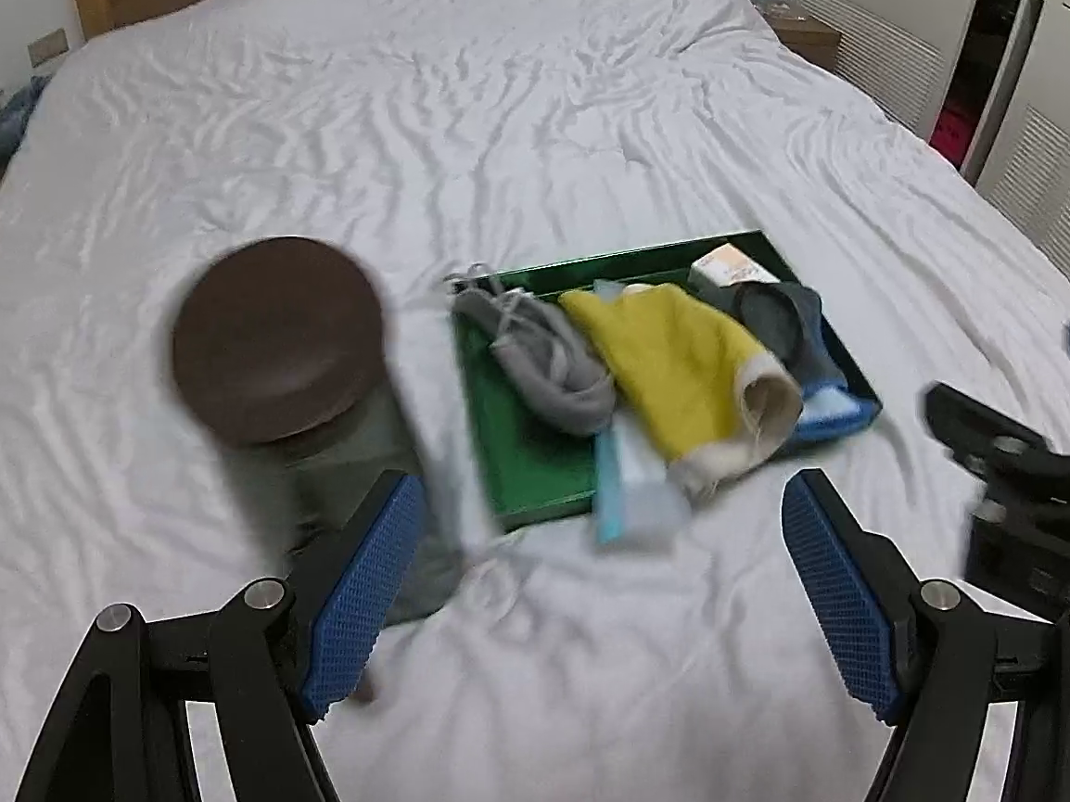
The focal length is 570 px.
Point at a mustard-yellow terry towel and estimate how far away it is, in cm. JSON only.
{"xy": [714, 401], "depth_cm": 37.4}
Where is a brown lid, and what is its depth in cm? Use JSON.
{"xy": [276, 334], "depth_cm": 18.7}
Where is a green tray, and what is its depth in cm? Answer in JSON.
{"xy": [534, 467], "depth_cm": 38.1}
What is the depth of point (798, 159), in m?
0.676
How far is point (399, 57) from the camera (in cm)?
85.7
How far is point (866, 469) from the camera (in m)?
0.383
